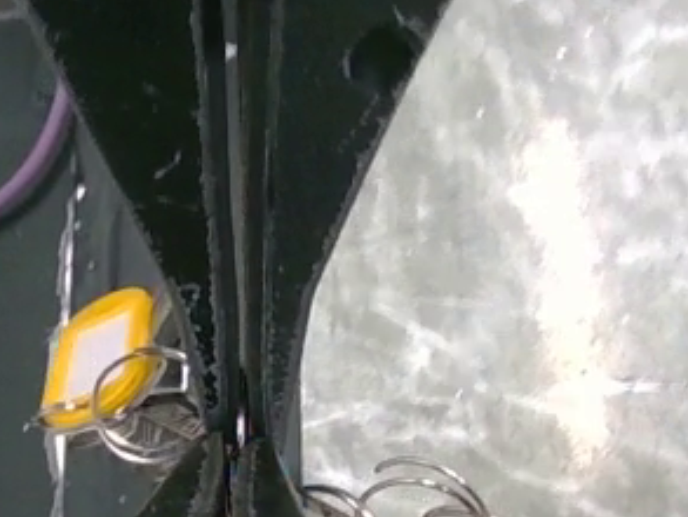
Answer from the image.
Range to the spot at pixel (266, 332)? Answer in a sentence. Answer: It's about 13.1 centimetres away.
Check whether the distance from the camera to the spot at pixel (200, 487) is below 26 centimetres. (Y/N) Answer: Y.
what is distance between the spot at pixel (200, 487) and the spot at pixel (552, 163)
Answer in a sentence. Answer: That's roughly 31.4 centimetres.
